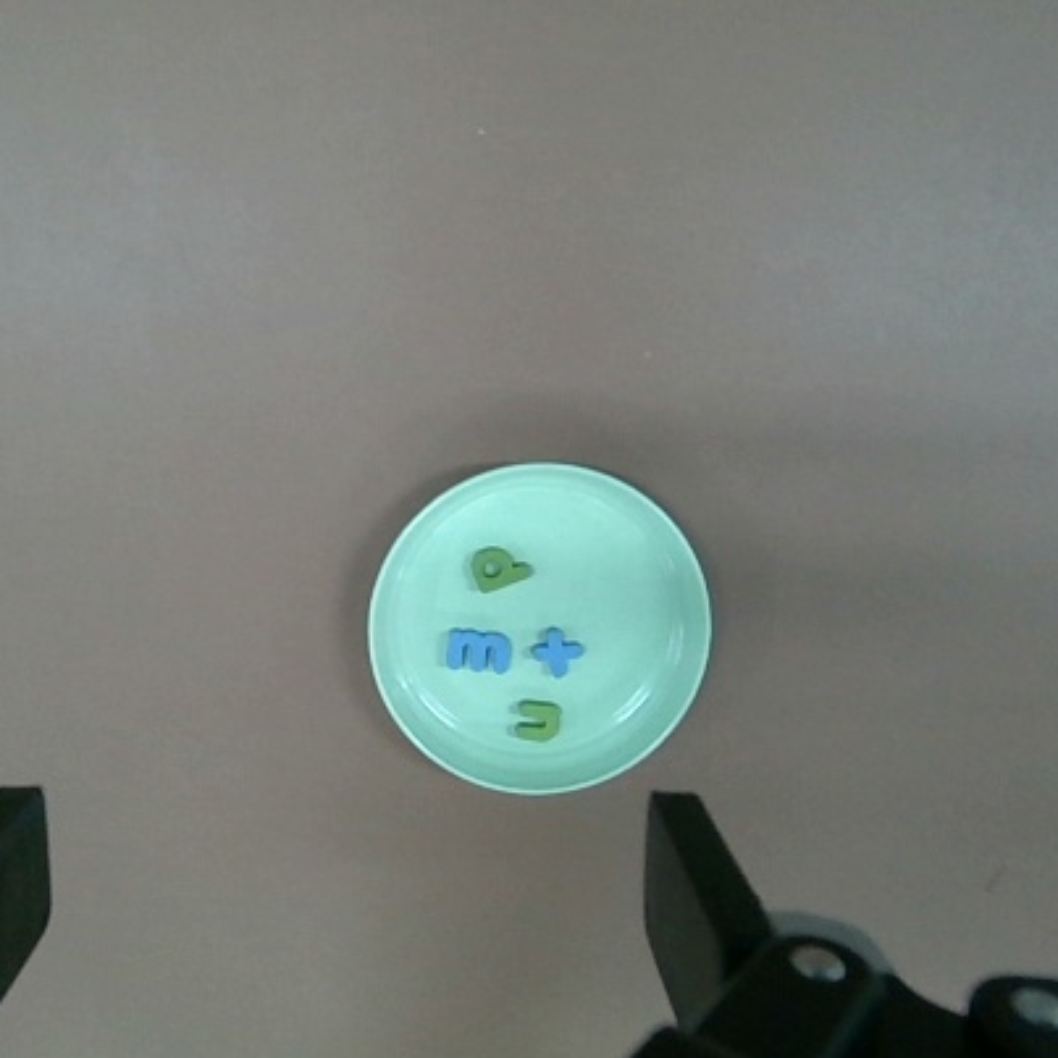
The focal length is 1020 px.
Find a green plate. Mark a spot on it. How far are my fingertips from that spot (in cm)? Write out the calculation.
Where the fingertips would meet: pixel (346, 850), depth ≈ 16.4 cm
Green plate: pixel (539, 626), depth ≈ 61.6 cm
Forward = object depth − fingertip depth = 61.6 − 16.4 = 45.2 cm
Right of the fingertips ≈ 8.8 cm
Down from the fingertips ≈ 3.5 cm
Total distance = √(forward² + right² + down²) = √(45.2² + 8.8² + 3.5²) = 46.2 cm
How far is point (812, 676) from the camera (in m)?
0.63
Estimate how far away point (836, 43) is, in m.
0.58
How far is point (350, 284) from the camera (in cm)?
59.2
